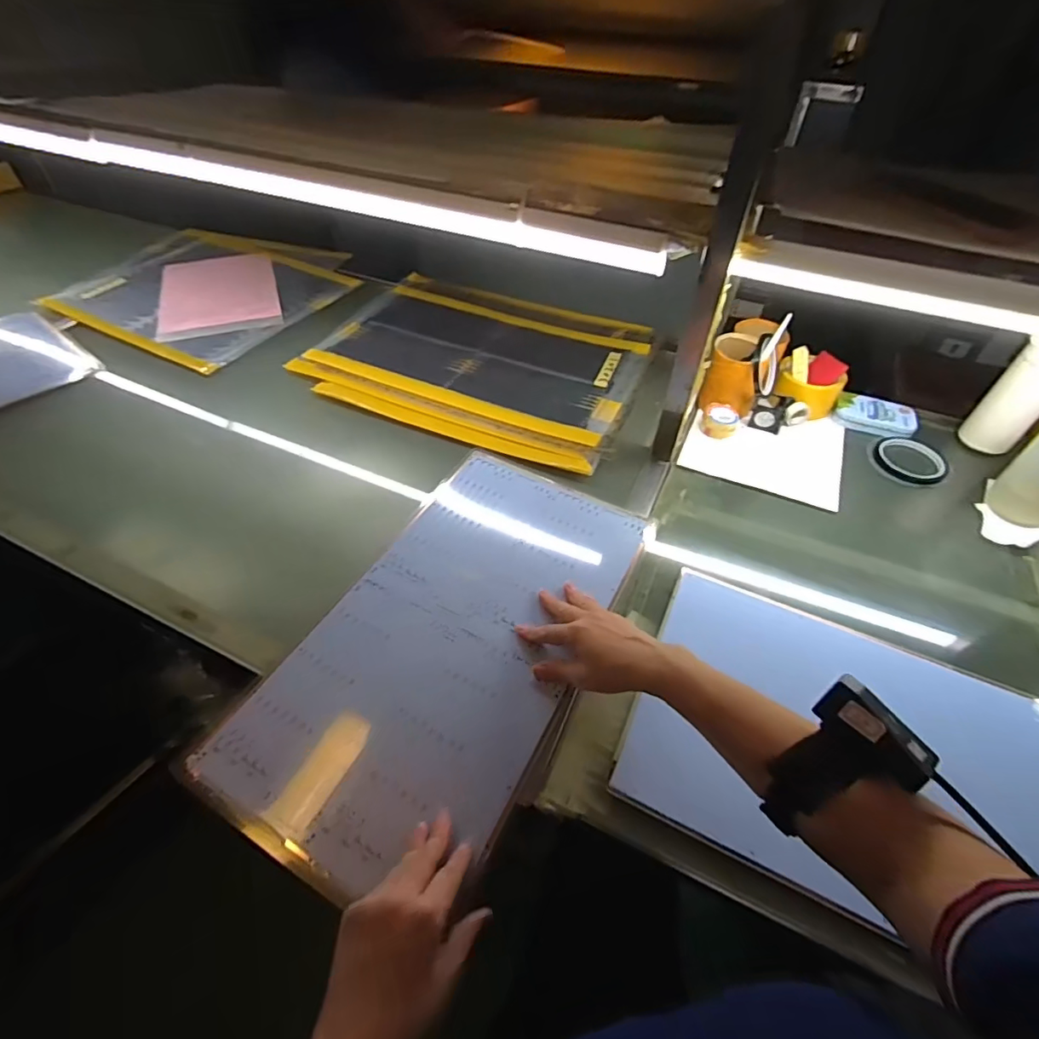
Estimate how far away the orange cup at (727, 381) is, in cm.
79.3
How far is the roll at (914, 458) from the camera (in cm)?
74.5
